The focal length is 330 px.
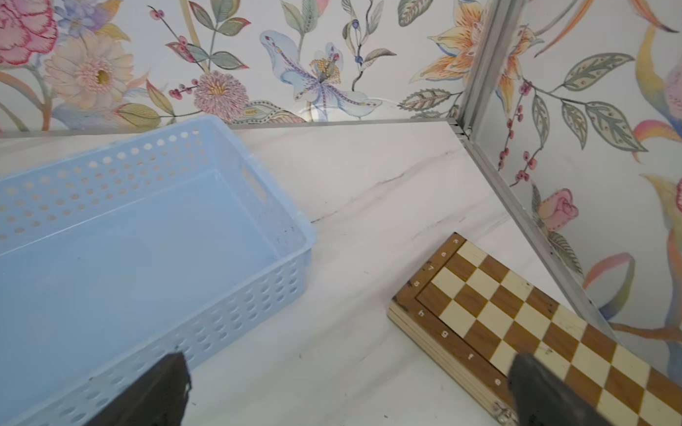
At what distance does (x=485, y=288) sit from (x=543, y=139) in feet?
0.89

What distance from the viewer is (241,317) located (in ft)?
0.98

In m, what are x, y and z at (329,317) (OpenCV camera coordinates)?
(-0.011, 0.097, 0.343)

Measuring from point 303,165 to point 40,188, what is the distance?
30.4 cm

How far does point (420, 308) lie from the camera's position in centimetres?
32.1

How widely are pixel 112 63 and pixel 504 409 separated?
0.65 meters

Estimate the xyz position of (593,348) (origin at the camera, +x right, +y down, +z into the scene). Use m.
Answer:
(0.227, 0.113, 0.302)

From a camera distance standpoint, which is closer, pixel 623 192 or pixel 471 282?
pixel 471 282

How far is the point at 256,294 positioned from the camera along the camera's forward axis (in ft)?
0.94

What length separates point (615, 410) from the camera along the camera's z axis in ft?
0.88

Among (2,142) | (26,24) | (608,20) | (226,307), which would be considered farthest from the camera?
(2,142)

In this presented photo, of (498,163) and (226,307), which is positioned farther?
(498,163)

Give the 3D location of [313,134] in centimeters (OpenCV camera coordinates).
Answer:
(-4.7, -12.6, 55.5)

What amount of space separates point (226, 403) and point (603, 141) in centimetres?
48.3

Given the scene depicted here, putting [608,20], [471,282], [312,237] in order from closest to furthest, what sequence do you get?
[312,237], [471,282], [608,20]

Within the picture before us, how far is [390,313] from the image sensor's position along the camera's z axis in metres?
0.34

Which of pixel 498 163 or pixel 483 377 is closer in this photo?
pixel 483 377

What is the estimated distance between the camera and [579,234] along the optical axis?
43.2cm

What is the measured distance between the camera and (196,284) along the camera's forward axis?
1.164 ft

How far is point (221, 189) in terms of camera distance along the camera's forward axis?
0.45 metres

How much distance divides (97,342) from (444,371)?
0.32 metres

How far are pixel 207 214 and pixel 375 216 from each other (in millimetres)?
214

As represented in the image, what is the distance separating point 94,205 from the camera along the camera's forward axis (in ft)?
1.31
